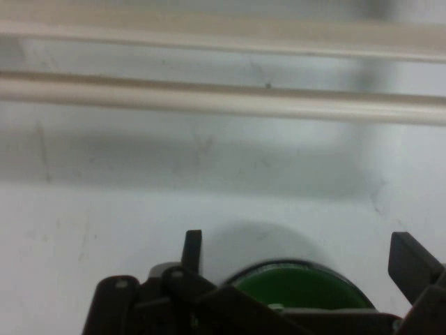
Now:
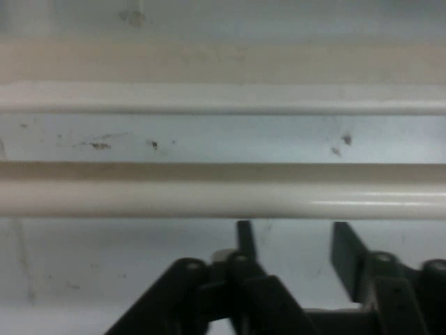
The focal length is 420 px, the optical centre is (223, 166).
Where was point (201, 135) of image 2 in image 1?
[167, 77]
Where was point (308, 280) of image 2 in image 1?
[233, 176]
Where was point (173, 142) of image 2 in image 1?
[148, 81]
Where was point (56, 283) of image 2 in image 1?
[64, 171]
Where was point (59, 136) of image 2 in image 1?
[67, 73]
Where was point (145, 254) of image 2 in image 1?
[126, 155]
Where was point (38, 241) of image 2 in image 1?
[52, 143]
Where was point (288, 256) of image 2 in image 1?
[222, 161]
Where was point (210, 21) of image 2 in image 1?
out of view
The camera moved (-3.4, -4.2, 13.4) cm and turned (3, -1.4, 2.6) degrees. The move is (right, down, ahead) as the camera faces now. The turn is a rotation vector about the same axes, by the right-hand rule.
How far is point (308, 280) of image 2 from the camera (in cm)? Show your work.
Same point in image 1: (233, 176)
Lens distortion: small
With the camera's turn undone = (233, 176) rotated by (-3, 1.4, -2.6) degrees = (244, 197)
Shift in y = 197 - 280 = -83 px
Pixels from centre = 197 - 166 = 31 px
Depth = (focal length × move down - pixels from centre × move ahead) / shift = (420 × (-4.2) - 31 × 13.4) / (-83) = (-1764 - 415.4) / (-83) = -2179.4 / (-83) = 26.3 cm
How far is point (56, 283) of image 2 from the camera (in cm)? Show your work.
Same point in image 1: (64, 171)
Lens distortion: small
With the camera's turn undone = (64, 171) rotated by (-3, 1.4, -2.6) degrees = (76, 200)
Shift in y = 200 - 283 = -83 px
Pixels from centre = 200 - 166 = 34 px
Depth = (focal length × move down - pixels from centre × move ahead) / shift = (420 × (-4.2) - 34 × 13.4) / (-83) = (-1764 - 455.6) / (-83) = -2219.6 / (-83) = 26.7 cm
